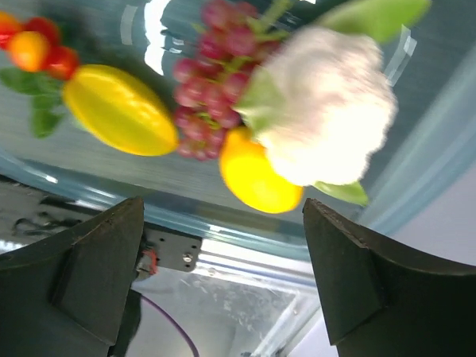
Would a move to the left bring the gripper in line with the lemon?
A. No B. Yes

A

how far ahead of the gripper tips is the lemon along its axis
A. 0.047 m B. 0.111 m C. 0.072 m

C

